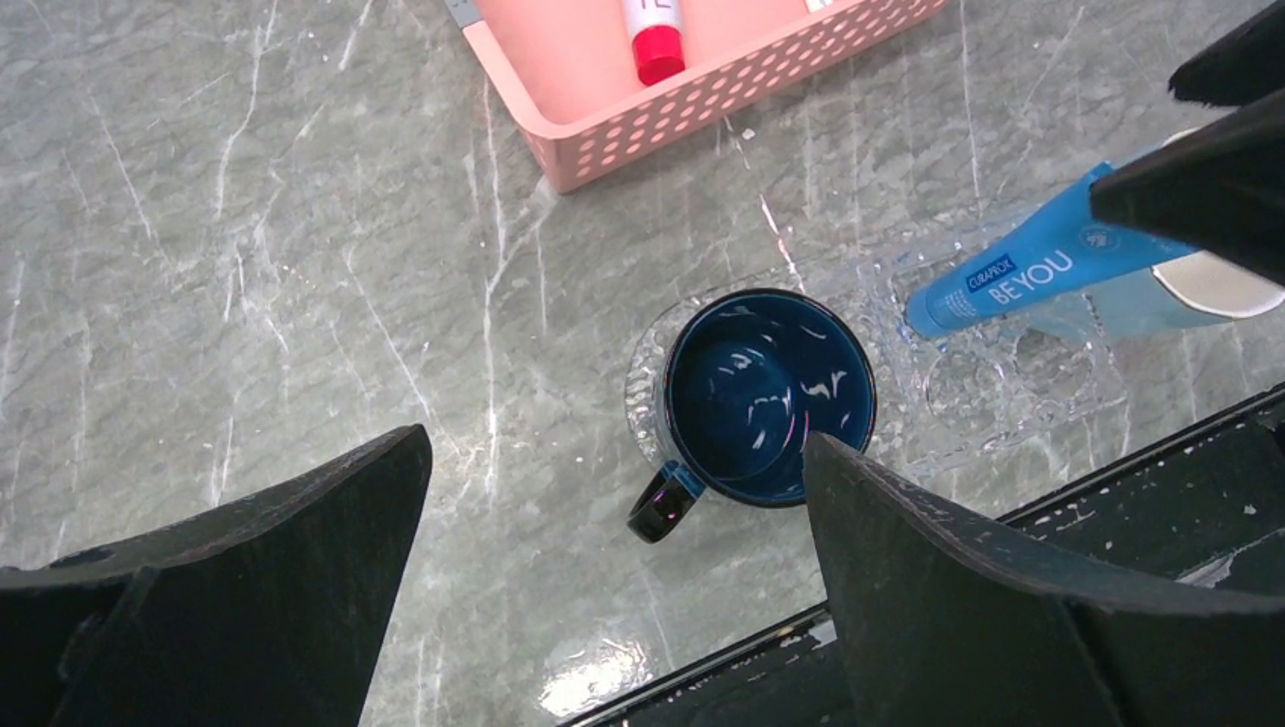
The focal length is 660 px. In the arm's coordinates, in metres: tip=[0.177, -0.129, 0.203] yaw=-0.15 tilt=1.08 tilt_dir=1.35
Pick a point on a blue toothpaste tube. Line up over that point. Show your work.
Blue toothpaste tube: at (1064, 253)
Spot straight below the gripper: (578, 469)
Offset right in the picture ≈ 0.182 m
Offset up in the picture ≈ 0.082 m
Picture right, in the arm's axes = (cos(yaw), sin(yaw)) = (cos(-0.15), sin(-0.15)) = (0.989, -0.149)
Picture up, in the arm's axes = (-sin(yaw), cos(yaw)) = (0.149, 0.989)
Move = offset right * picture right + offset up * picture up = 0.182 * (0.989, -0.149) + 0.082 * (0.149, 0.989) = (0.192, 0.054) m
Goal = tip + move = (0.177, -0.129) + (0.192, 0.054) = (0.369, -0.075) m
Length of the move = sqrt(0.192^2 + 0.054^2) = 0.199 m
Lined up to begin with (within 0.02 m)? 0.199 >= 0.02, so no
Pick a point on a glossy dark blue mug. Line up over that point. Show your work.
Glossy dark blue mug: at (764, 382)
Spot straight below the gripper: (578, 469)
Offset right in the picture ≈ 0.093 m
Offset up in the picture ≈ 0.045 m
Picture right, in the arm's axes = (cos(yaw), sin(yaw)) = (cos(-0.15), sin(-0.15)) = (0.989, -0.149)
Picture up, in the arm's axes = (-sin(yaw), cos(yaw)) = (0.149, 0.989)
Move = offset right * picture right + offset up * picture up = 0.093 * (0.989, -0.149) + 0.045 * (0.149, 0.989) = (0.099, 0.031) m
Goal = tip + move = (0.177, -0.129) + (0.099, 0.031) = (0.276, -0.098) m
Length of the move = sqrt(0.099^2 + 0.031^2) = 0.104 m
Lined up to begin with (within 0.02 m)? 0.104 >= 0.02, so no
